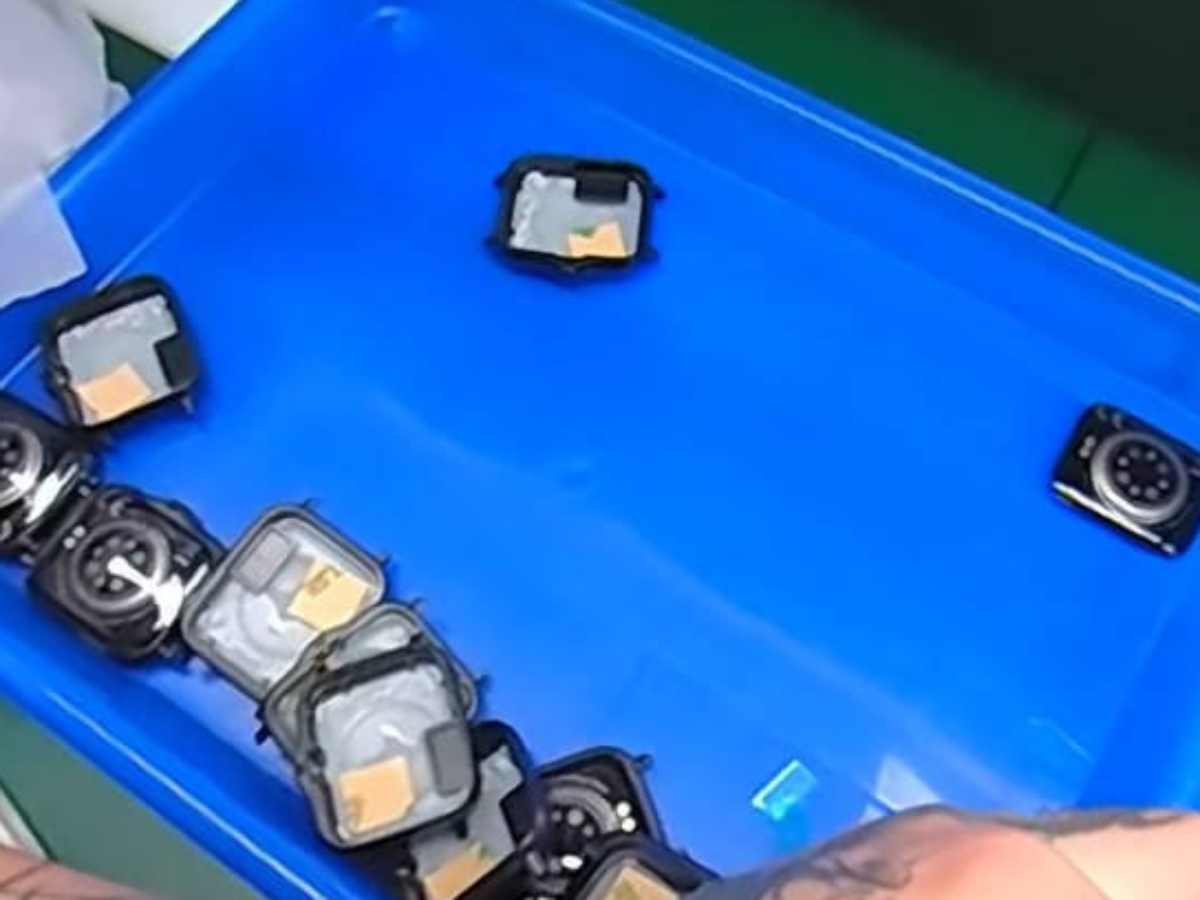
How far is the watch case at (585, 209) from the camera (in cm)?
36.1
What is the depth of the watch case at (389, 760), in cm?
29.0
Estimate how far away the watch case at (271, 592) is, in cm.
30.6
